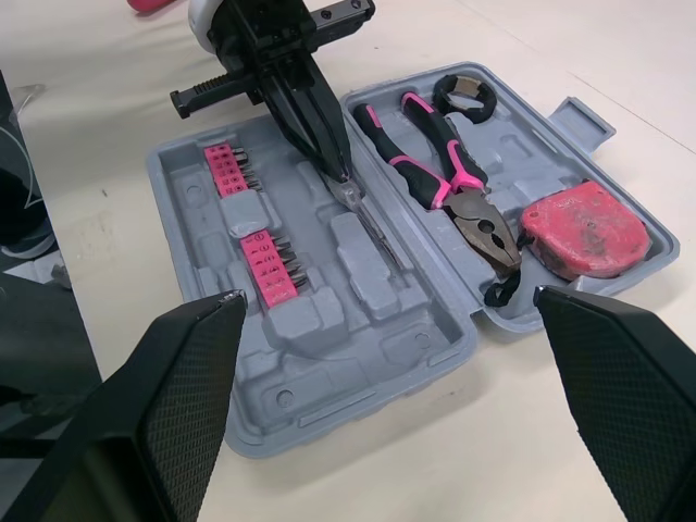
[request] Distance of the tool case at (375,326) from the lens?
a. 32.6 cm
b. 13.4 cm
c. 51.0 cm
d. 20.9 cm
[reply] d.
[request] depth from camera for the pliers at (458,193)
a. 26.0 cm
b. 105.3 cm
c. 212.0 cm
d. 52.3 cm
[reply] a.
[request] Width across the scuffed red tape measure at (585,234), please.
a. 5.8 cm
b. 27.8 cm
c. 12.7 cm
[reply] a.
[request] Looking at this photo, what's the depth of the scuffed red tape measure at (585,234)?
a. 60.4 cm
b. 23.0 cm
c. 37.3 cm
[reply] b.
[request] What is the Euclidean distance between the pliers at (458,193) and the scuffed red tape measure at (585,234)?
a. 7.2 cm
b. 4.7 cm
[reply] a.
